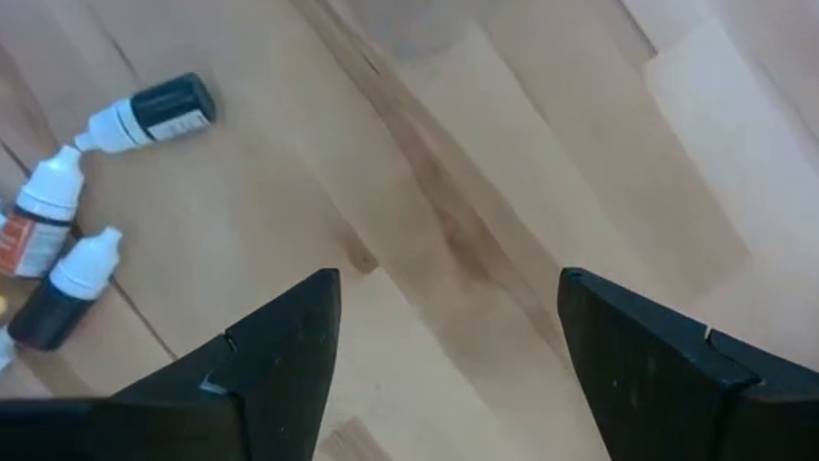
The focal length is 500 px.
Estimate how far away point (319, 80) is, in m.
0.196
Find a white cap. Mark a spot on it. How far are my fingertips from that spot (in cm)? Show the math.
Where the fingertips would meet: at (463, 297), depth: about 10.9 cm
White cap: at (81, 273), depth: about 17.7 cm
Ahead = object depth - fingertip depth = 17.7 - 10.9 = 6.8 cm
Right of the fingertips: about -13.0 cm
Down from the fingertips: about 0.3 cm
Straight-line distance = sqrt(ahead^2 + right^2 + down^2) = sqrt(6.8^2 + (-13.0)^2 + 0.3^2) = 14.7 cm
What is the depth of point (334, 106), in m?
0.197
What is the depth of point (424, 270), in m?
0.203
